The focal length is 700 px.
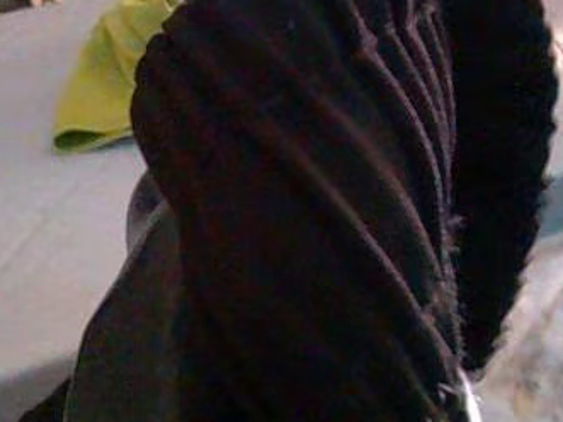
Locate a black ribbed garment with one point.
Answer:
[324,237]

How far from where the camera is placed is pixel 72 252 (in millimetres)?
352

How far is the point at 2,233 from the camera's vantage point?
37.2 cm

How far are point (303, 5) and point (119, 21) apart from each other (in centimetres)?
49.0

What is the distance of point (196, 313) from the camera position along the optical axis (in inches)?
2.48

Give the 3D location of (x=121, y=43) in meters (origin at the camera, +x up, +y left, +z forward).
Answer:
(0.127, 0.121, 0.509)

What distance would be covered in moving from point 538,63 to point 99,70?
0.466 metres

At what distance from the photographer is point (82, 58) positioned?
1.737ft

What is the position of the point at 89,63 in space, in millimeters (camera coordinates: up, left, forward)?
(115, 150, 522)

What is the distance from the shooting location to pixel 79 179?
425 mm

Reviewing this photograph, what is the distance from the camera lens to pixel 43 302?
31.7cm

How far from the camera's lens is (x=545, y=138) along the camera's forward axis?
9.8 centimetres

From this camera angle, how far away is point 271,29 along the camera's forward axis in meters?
0.064
